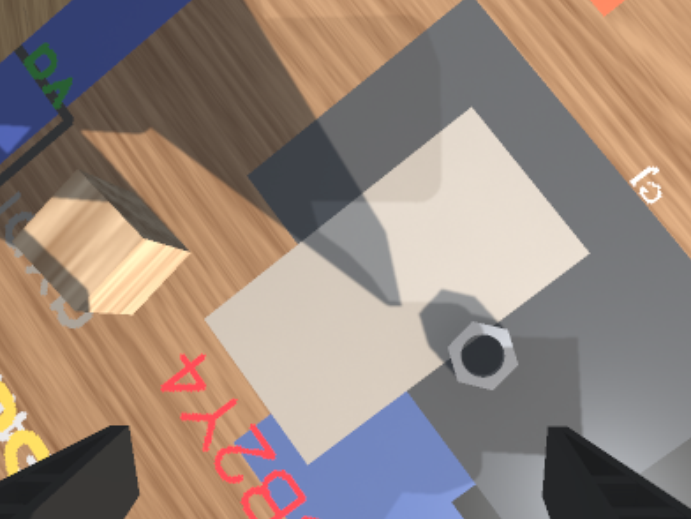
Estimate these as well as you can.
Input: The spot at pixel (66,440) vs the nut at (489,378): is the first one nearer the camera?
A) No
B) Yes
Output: A
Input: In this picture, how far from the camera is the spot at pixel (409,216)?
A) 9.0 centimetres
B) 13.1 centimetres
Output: B
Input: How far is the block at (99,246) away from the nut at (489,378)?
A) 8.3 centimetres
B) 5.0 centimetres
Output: A
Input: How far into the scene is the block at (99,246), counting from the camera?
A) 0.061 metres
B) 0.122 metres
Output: B
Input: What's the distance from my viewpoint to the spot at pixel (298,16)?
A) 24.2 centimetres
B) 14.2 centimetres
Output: B
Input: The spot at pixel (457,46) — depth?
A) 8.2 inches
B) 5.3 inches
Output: B
